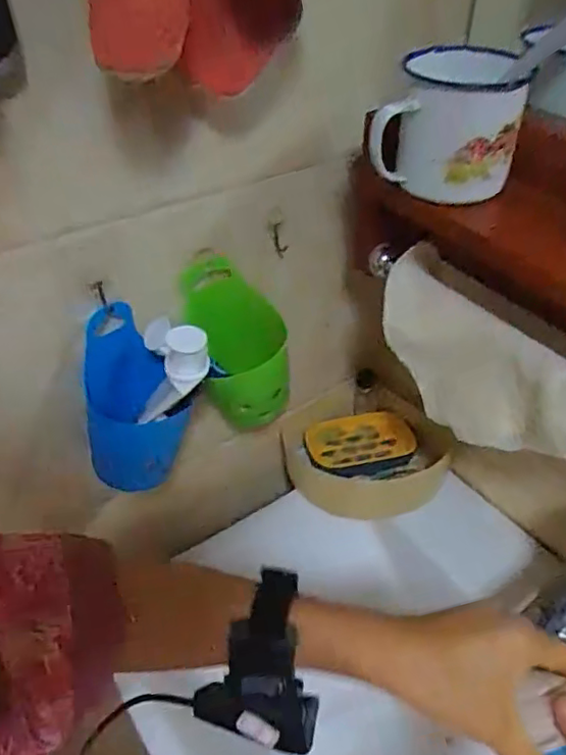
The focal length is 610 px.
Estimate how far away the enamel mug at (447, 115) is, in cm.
46.1
